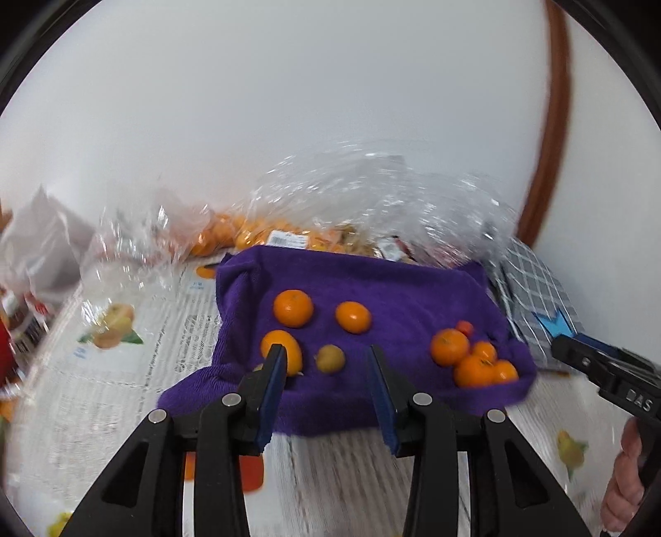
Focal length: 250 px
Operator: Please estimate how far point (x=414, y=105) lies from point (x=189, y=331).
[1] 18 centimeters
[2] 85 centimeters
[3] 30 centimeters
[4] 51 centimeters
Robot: 4
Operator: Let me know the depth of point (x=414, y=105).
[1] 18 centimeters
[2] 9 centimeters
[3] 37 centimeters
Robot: 3
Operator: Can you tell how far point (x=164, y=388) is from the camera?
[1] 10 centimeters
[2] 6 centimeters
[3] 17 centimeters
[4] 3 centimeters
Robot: 3
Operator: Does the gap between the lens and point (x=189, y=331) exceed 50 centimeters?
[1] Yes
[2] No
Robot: 2
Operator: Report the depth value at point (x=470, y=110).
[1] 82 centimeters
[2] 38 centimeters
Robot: 2
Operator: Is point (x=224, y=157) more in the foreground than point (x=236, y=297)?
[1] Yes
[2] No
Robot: 2
